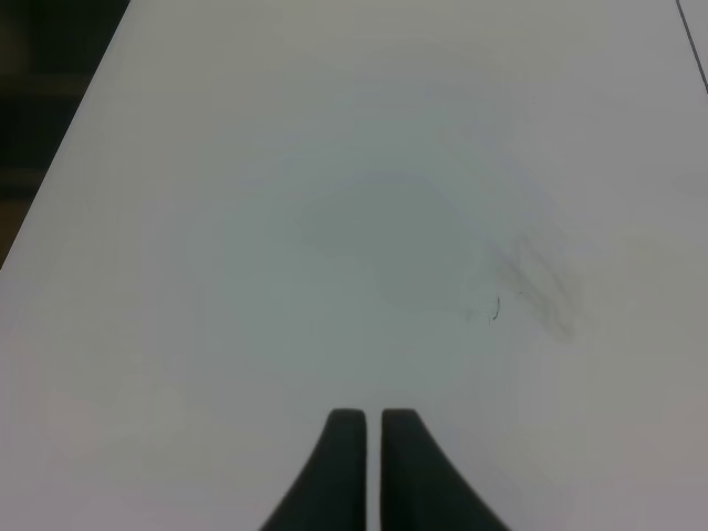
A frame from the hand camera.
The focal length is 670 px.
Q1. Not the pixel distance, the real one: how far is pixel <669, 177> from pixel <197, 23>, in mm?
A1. 347 mm

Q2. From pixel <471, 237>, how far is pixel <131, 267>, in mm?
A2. 202 mm

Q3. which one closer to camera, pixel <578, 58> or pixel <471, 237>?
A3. Pixel <471, 237>

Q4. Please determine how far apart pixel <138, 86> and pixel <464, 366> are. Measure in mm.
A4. 303 mm

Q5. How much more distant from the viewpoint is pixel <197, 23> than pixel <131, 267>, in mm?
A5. 105 mm

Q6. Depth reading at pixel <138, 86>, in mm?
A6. 476 mm

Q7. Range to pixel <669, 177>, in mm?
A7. 404 mm

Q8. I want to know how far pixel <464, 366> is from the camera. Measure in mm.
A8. 352 mm

